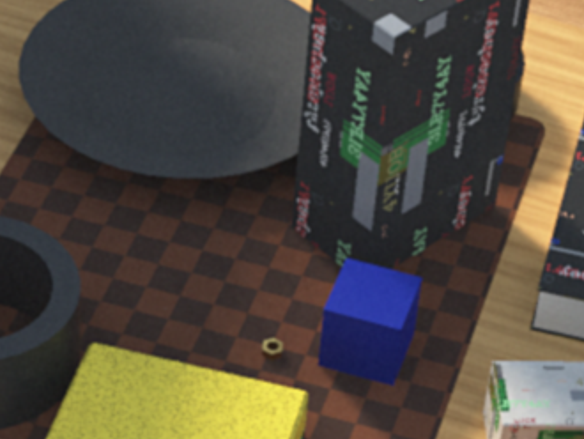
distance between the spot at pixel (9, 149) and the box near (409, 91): 0.25 m
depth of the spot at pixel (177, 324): 1.18 m
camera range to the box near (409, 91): 1.13 m
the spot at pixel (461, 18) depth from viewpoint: 1.13 m
